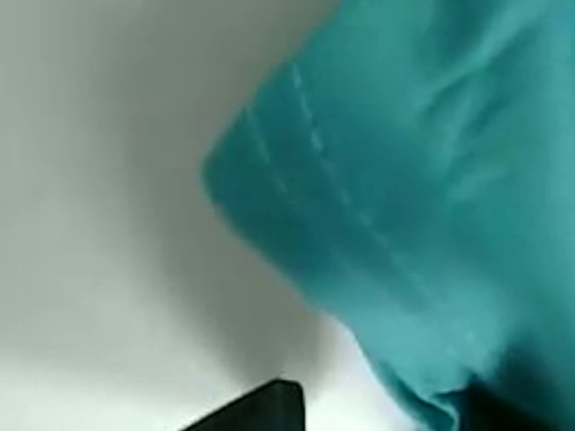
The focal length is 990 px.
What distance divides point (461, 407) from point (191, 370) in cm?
3.2

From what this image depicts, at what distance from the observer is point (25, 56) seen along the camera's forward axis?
0.100 m

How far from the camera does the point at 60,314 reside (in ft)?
0.372

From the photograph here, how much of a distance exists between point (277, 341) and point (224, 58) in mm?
34

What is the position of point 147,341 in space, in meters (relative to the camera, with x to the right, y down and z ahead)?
(-0.016, 0.014, 0.114)

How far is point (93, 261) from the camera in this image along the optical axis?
110 mm

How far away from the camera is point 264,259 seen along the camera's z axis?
0.109 m

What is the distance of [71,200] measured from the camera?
4.19 inches

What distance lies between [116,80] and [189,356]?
0.033 meters

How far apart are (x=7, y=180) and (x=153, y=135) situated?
0.054 feet

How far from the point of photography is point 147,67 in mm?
99

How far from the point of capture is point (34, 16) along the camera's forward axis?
98 millimetres

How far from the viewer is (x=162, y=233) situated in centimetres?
10.8

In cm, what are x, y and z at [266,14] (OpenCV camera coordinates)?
(-0.2, -1.9, 9.7)

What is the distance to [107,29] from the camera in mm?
98

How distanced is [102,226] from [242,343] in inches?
0.81

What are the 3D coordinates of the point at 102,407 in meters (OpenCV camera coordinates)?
(-0.022, 0.023, 0.119)

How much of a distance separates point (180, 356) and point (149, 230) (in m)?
0.017
